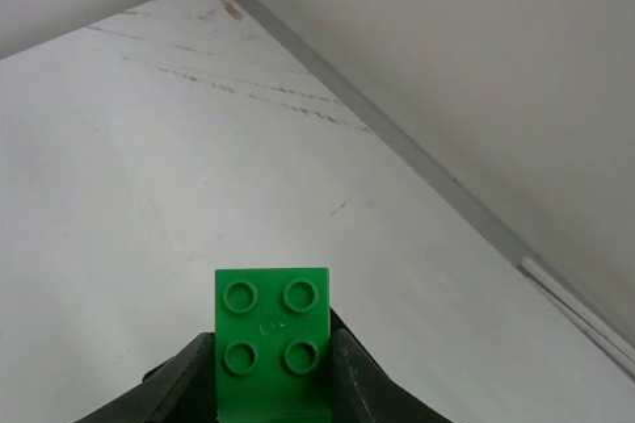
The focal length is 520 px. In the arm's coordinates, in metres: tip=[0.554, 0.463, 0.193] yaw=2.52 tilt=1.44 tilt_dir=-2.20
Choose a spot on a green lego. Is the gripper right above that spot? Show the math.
Green lego: at (272, 311)
Spot straight below the gripper: (275, 342)
Gap right in the image ≈ -0.002 m
Gap up in the image ≈ 0.004 m
Image right, in the arm's axes = (cos(yaw), sin(yaw)) = (cos(2.52), sin(2.52)) = (-0.813, 0.582)
Image up, in the arm's axes = (-sin(yaw), cos(yaw)) = (-0.582, -0.813)
Move = gap right × image right + gap up × image up = -0.002 × (-0.813, 0.582) + 0.004 × (-0.582, -0.813) = (-0.001, -0.004) m
Goal = tip + move = (0.554, 0.463) + (-0.001, -0.004) = (0.553, 0.459) m
Length of the move = √((-0.001)² + (-0.004)²) = 0.004 m
Lined up (within 0.02 m)? 0.004 < 0.02, so yes
